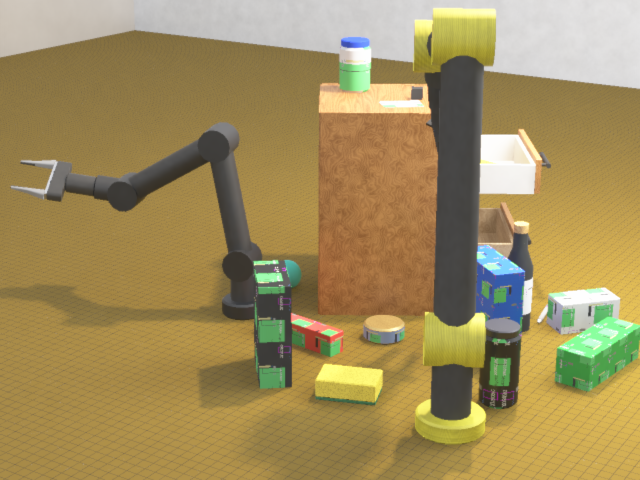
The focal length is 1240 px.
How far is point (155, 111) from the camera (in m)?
4.55
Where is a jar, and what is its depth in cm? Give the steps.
Location: (354, 65)
Edges: (354, 92), (355, 37)
Size in pixels = √((355 − 354)² + (92 − 37)²) = 55 px
Physical size ≈ 12.0 cm
Distance = focal length × physical size / size in pixels = 1240 × 12.0 / 55 = 270.5 cm
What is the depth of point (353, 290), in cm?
266.5
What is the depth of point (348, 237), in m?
2.63
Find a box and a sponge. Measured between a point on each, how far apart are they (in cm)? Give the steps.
Box: pixel (272, 324), depth ≈ 229.4 cm
Sponge: pixel (348, 384), depth ≈ 226.6 cm
Offset in the image plane ≈ 17.7 cm
Depth offset = 229.4 − 226.6 = 2.8 cm
Straight-line distance = √(offset in the image plane² + depth offset²) = √(17.7² + 2.8²) = 17.9 cm
